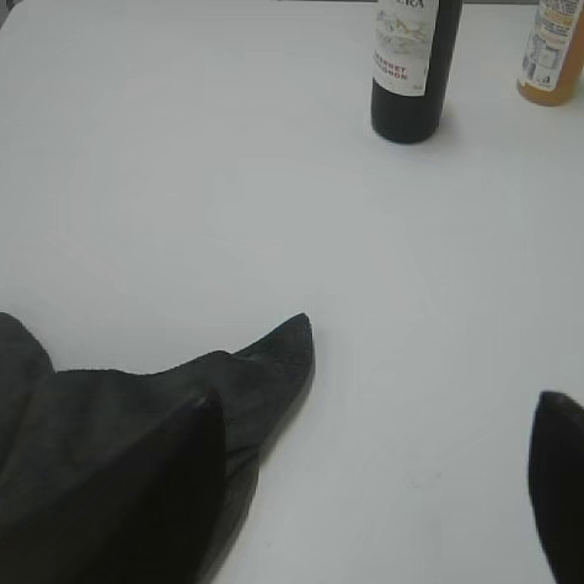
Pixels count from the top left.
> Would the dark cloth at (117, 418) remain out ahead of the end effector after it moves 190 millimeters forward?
No.
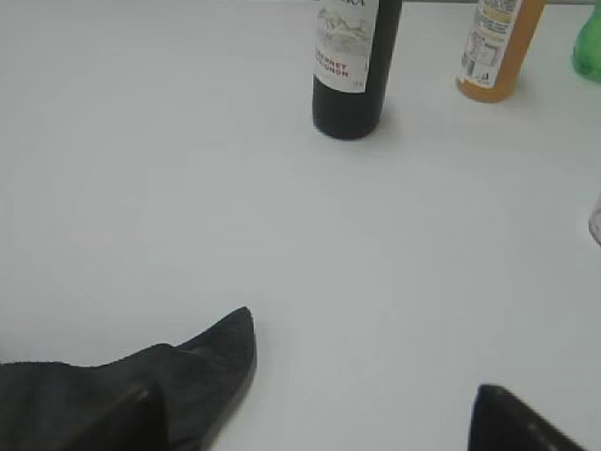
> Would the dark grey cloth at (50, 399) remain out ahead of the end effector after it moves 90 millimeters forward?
Yes.
